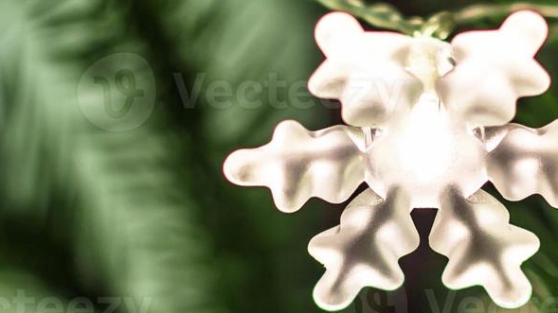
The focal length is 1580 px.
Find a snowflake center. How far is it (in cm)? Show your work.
Pixel: (425, 155)
Opposite edges: (368, 153), (486, 156)
Size in the image = √((486 - 368)² + (156 - 153)²) = 118 px
Actual size ≈ 1.2 cm
Distance from the camera = focal length × actual size / size in the image = 1580 × 1.2 / 118 = 16.1 cm
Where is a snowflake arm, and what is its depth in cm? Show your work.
Pixel: (302, 165)
Opposite edges: (223, 171), (365, 159)
Size in the image = √((365 - 223)² + (171 - 159)²) = 143 px
Actual size ≈ 1.5 cm
Distance from the camera = focal length × actual size / size in the image = 1580 × 1.5 / 143 = 16.6 cm
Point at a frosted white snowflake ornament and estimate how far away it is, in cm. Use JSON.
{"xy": [424, 155], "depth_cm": 16.5}
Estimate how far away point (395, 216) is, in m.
0.168
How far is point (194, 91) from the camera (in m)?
0.220
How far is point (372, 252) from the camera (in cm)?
16.7
